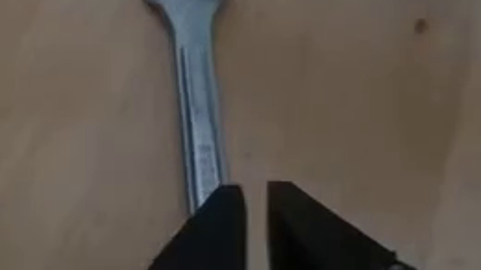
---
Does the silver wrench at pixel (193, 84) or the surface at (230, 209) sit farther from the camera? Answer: the silver wrench at pixel (193, 84)
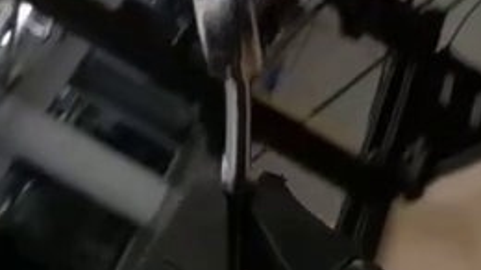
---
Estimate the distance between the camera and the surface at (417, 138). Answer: 70.1cm
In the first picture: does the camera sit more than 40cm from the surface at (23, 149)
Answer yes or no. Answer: no
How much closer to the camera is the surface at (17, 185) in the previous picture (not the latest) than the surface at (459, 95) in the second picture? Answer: 57.5cm
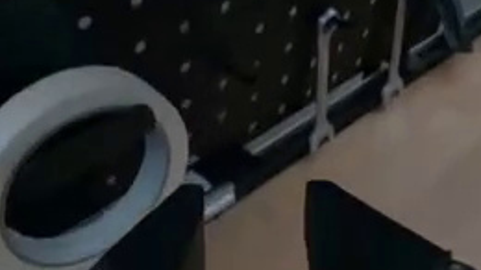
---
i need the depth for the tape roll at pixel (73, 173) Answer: 23.1cm
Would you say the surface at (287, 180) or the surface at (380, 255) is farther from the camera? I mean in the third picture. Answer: the surface at (287, 180)
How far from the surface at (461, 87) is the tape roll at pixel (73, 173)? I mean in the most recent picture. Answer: 47.6cm
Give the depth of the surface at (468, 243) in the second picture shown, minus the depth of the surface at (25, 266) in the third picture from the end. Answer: 36.2cm
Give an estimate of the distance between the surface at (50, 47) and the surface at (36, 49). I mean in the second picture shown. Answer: 12.1cm
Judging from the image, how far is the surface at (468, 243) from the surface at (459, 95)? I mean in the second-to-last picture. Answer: 27.2cm
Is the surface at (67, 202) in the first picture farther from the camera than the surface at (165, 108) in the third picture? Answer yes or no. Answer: no
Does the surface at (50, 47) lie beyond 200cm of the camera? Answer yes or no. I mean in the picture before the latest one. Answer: yes
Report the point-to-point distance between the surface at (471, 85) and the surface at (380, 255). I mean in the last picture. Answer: 57.6cm
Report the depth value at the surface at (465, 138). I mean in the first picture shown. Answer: 16.9cm
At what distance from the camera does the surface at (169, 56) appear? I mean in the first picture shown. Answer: 17.8cm
